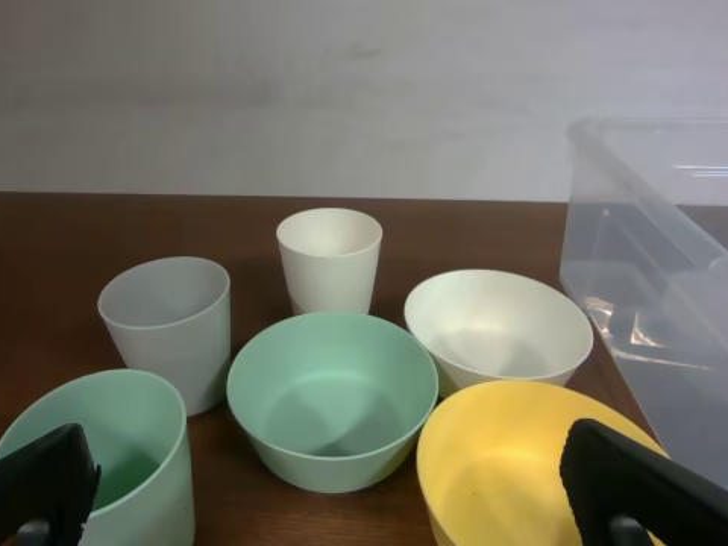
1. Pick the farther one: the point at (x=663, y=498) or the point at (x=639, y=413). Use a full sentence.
Of the point at (x=663, y=498) and the point at (x=639, y=413), the more distant from the viewpoint is the point at (x=639, y=413).
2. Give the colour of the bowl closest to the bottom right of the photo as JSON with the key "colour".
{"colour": "yellow"}
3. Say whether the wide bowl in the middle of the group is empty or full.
empty
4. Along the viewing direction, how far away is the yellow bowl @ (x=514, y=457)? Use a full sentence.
In camera coordinates, the yellow bowl @ (x=514, y=457) has a depth of 28.7 centimetres.
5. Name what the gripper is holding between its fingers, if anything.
nothing
